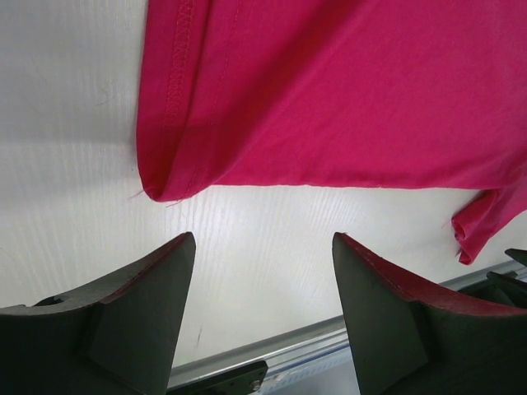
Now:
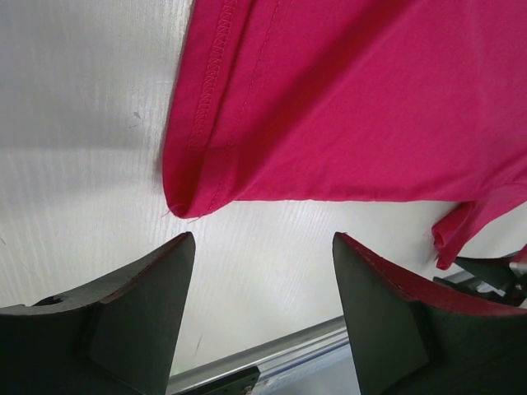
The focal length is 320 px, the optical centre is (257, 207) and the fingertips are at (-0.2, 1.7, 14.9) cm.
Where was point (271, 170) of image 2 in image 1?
[258, 152]
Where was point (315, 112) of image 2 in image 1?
[300, 86]
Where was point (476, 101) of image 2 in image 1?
[495, 74]
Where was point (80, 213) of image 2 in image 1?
[59, 205]
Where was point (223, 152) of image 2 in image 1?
[202, 131]
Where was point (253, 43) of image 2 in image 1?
[224, 8]
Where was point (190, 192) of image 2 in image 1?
[165, 174]
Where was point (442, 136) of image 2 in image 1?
[457, 115]
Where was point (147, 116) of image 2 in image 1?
[117, 91]
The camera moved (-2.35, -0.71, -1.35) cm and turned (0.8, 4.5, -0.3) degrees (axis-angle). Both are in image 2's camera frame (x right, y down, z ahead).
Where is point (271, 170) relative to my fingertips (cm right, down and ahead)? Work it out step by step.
Match in image 1: (258, 152)
Lens distortion: small
With the camera's turn undone = (258, 152) rotated by (-0.8, -4.5, 0.3) degrees = (233, 156)
Parallax in x = 233 - 271 = -38 px
Pixels from centre = 233 - 257 = -24 px
Depth = (focal length * move right - pixels from centre * move ahead) / parallax = (320 * (-2.35) - (-24) * (-1.35)) / (-38) = (-752 - 32.4) / (-38) = -784.4 / (-38) = 20.6 cm
Right of the camera = (x - centre x) * depth / focal length = (271 - 257) * 20.6 / 320 = 0.9 cm
Down from the camera = (y - centre y) * depth / focal length = (170 - 207) * 20.6 / 320 = -2.4 cm
From the fingertips = (right, down, depth) - fingertips = (0.9, -2.4, 20.6) - (-0.2, 1.7, 14.9) = (1.1, -4.1, 5.7) cm
If I closed now, would that point be between the fingertips? no
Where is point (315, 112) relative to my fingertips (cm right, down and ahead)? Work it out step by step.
Match in image 1: (300, 86)
Lens distortion: small
With the camera's turn undone = (300, 86) rotated by (-0.8, -4.5, 0.3) degrees = (275, 92)
Parallax in x = 275 - 315 = -40 px
Pixels from centre = 275 - 257 = 18 px
Depth = (focal length * move right - pixels from centre * move ahead) / parallax = (320 * (-2.35) - 18 * (-1.35)) / (-40) = (-752 - (-24.3)) / (-40) = -727.7 / (-40) = 18.2 cm
Right of the camera = (x - centre x) * depth / focal length = (315 - 257) * 18.2 / 320 = 3.3 cm
Down from the camera = (y - centre y) * depth / focal length = (112 - 207) * 18.2 / 320 = -5.4 cm
From the fingertips = (right, down, depth) - fingertips = (3.3, -5.4, 18.2) - (-0.2, 1.7, 14.9) = (3.5, -7.1, 3.3) cm
If I closed now, would that point be between the fingertips? no
